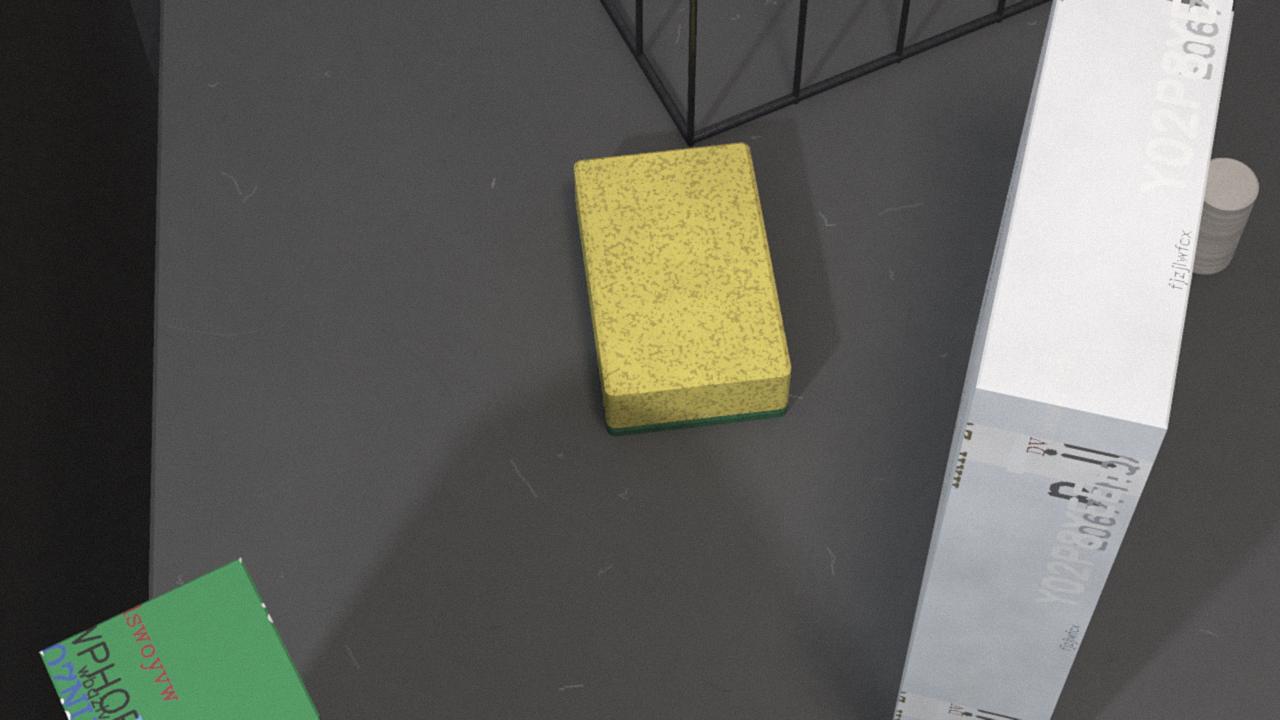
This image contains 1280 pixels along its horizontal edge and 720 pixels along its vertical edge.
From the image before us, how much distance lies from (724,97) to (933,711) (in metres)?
0.327

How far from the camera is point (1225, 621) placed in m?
0.884

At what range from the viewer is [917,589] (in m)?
0.892

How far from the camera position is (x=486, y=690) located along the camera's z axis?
0.872 metres

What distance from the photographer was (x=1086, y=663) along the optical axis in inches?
34.48

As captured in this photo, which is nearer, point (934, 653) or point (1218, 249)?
point (934, 653)

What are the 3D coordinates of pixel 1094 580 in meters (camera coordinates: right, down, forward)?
(0.136, 0.066, 0.684)

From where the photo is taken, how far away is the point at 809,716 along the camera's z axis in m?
0.866

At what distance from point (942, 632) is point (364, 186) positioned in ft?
1.206

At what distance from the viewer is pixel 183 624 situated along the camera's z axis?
2.172 feet

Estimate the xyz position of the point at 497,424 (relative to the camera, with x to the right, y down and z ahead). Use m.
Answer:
(-0.058, 0.026, 0.930)

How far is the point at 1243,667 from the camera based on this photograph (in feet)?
2.869

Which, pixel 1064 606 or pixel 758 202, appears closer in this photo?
pixel 1064 606

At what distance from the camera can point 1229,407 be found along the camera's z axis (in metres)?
0.932

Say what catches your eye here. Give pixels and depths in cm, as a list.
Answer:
- cylinder (1224, 213): 92.3 cm

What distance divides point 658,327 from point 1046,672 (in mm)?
235

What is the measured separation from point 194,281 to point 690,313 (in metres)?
0.215

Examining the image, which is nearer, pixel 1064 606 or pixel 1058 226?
pixel 1058 226
